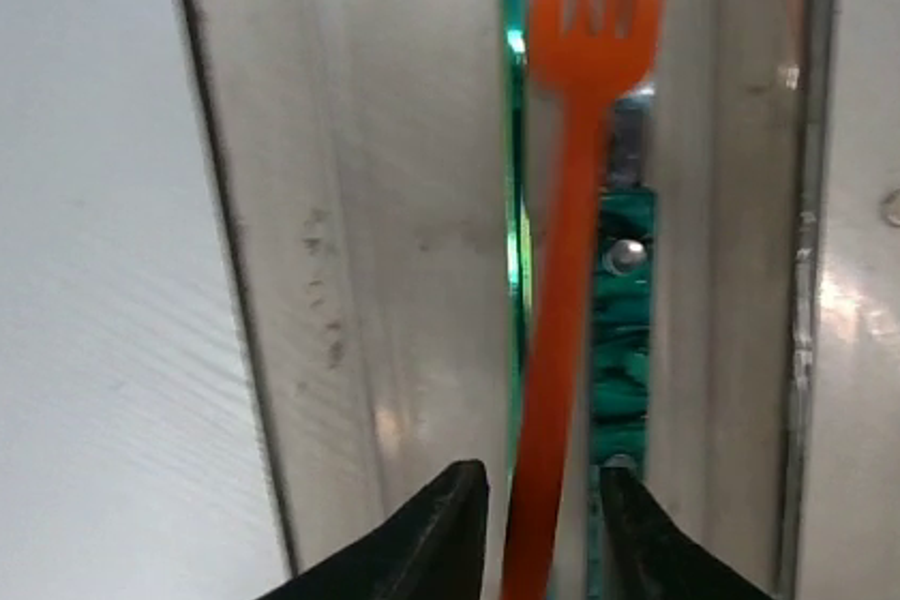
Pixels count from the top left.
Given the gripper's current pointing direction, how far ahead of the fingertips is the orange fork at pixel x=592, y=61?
54 millimeters.

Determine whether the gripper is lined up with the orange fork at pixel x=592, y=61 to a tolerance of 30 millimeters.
No.

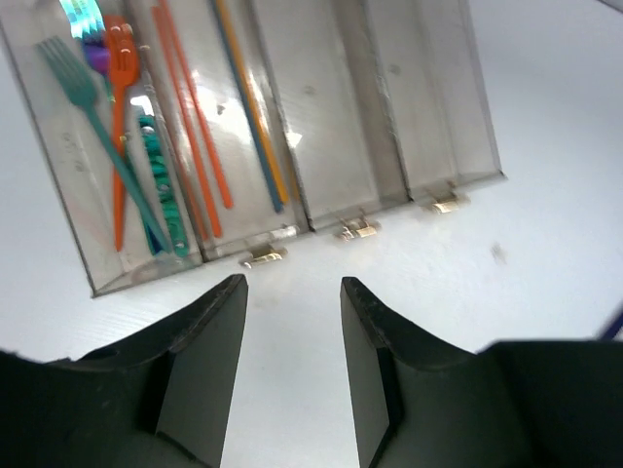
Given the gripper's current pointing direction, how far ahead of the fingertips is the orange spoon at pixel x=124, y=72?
202 millimeters.

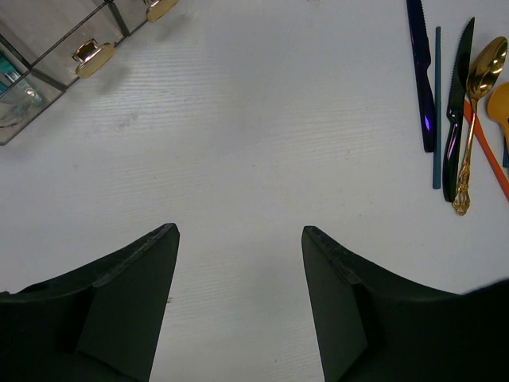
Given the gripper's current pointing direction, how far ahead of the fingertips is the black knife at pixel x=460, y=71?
259 millimeters.

